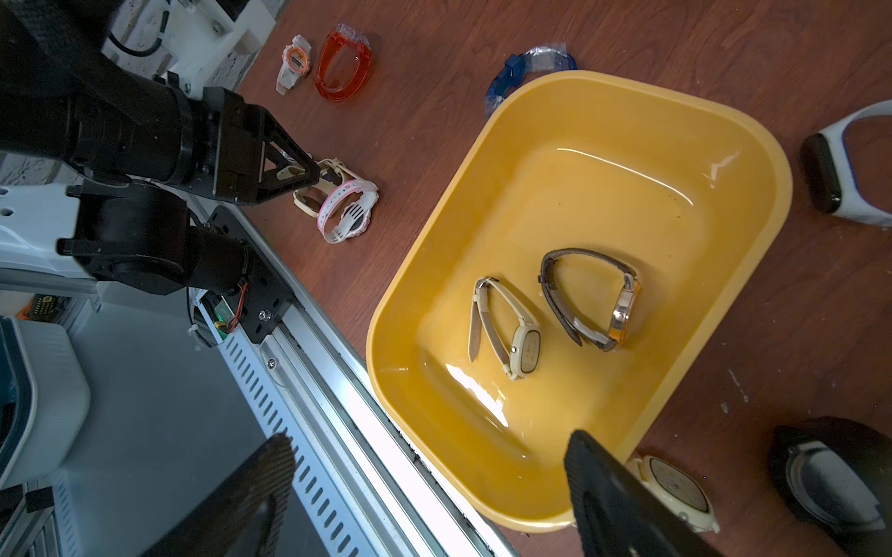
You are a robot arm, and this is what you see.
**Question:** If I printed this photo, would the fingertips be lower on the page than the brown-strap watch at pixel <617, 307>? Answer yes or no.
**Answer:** yes

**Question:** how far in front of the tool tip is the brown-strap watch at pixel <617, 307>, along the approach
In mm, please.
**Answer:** about 96 millimetres

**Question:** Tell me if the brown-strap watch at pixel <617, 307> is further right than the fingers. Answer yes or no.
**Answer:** yes

